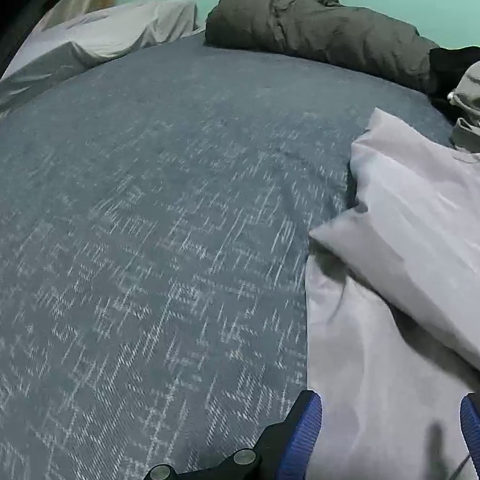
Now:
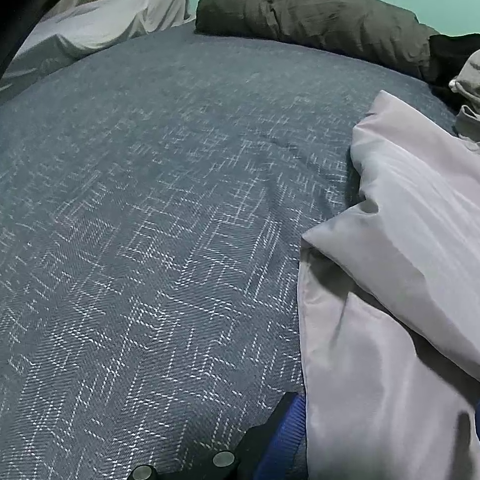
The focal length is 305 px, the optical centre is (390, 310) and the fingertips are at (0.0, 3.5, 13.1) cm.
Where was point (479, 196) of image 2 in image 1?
[463, 198]
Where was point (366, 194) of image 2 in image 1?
[360, 198]
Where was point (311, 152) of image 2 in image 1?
[320, 165]
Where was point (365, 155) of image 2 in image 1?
[360, 166]
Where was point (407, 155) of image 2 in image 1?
[395, 164]
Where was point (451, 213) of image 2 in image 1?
[432, 212]
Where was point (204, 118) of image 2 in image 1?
[223, 131]
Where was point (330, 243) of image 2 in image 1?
[330, 238]
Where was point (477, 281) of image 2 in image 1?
[458, 272]
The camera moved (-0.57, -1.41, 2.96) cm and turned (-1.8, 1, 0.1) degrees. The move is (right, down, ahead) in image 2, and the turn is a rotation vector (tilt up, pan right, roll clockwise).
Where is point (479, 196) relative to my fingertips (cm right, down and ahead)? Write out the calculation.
Same point in image 1: (463, 198)
Lens distortion: too large to triangulate
Depth ≈ 20.6 cm
Right of the camera ≈ 6.6 cm
Down from the camera ≈ -8.4 cm
Offset = (right, down, depth) - fingertips = (6.6, -8.4, 20.6) - (0.0, 3.5, 13.1) = (6.6, -11.9, 7.5) cm
If I closed now, would that point be between the fingertips? no
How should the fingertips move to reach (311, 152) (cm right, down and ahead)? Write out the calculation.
Same point in image 1: (320, 165)
Lens distortion: too large to triangulate
Depth ≈ 20.1 cm
Right of the camera ≈ -5.9 cm
Down from the camera ≈ -11.8 cm
Offset = (right, down, depth) - fingertips = (-5.9, -11.8, 20.1) - (0.0, 3.5, 13.1) = (-5.9, -15.3, 7.0) cm
If I closed now, would that point be between the fingertips? no
